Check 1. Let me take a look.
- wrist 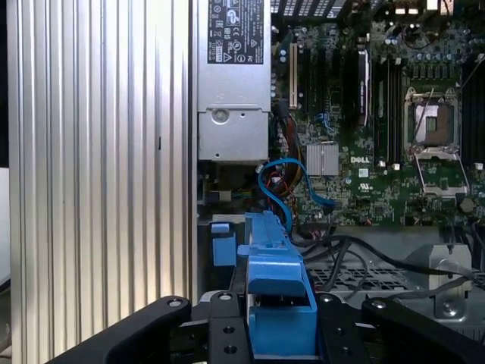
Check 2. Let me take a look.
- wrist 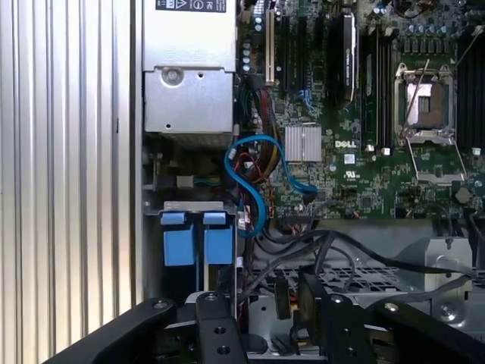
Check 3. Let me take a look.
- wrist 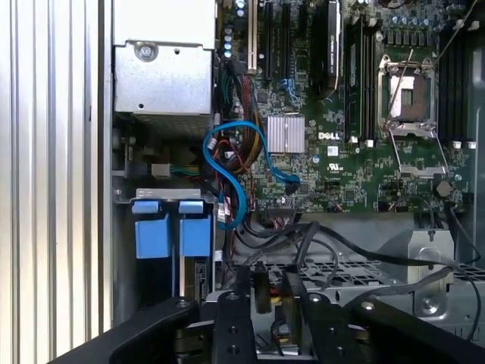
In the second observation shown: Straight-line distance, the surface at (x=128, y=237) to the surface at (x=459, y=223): 42 cm.
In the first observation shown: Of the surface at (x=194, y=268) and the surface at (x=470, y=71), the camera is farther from the surface at (x=470, y=71).
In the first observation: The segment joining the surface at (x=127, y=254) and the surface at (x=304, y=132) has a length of 30 cm.
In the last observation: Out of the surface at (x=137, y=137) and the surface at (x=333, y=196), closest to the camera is the surface at (x=137, y=137).
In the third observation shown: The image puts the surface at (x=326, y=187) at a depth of 36 cm.
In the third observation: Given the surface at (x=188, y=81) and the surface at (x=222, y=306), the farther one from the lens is the surface at (x=188, y=81).
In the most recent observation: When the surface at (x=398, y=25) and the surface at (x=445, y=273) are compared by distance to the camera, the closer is the surface at (x=445, y=273).
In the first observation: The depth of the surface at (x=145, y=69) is 43 cm.
